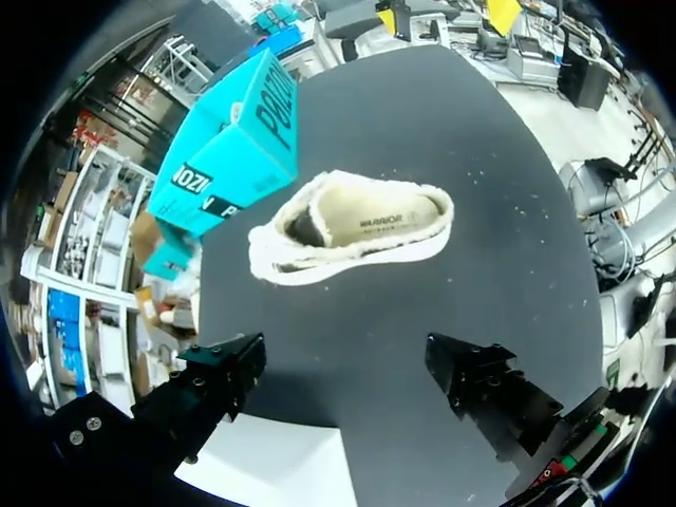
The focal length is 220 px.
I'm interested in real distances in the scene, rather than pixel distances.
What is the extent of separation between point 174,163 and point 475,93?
66.0cm

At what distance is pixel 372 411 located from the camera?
22.5cm

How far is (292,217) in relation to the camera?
23.6 cm

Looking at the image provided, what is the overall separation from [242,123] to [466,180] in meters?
0.30

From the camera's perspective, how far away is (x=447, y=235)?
0.23 metres

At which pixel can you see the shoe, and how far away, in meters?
[354, 227], 0.266 meters

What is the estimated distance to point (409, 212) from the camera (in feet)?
0.80

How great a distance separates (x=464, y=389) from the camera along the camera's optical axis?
0.06 metres

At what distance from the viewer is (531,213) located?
0.673 feet

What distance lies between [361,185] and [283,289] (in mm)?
188

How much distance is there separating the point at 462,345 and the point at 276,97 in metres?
0.47

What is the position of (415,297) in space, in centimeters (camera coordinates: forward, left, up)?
(24.3, -8.1, -4.3)

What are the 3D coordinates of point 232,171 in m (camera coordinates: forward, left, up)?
(0.299, 0.174, 0.137)

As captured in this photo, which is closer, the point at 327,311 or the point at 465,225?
the point at 465,225

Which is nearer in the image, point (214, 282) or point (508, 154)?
point (508, 154)

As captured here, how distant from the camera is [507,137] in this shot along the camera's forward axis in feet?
0.78

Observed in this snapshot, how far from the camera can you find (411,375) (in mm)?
221

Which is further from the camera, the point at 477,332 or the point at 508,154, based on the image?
the point at 508,154
